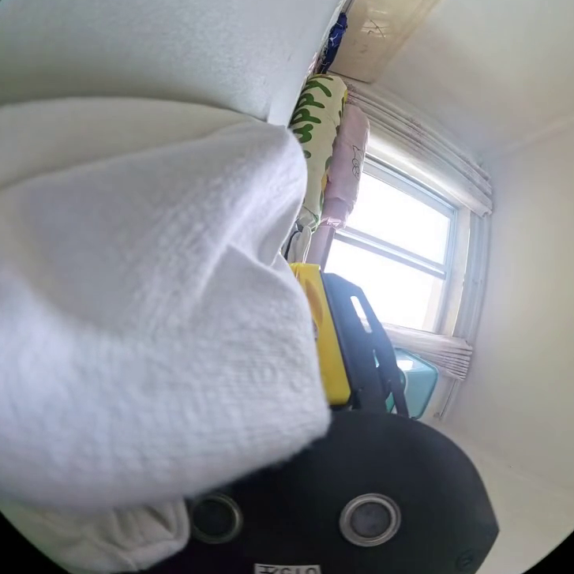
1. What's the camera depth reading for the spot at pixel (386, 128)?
2.04 m.
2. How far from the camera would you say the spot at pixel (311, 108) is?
1.20 m.
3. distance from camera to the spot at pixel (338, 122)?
1.34 m.
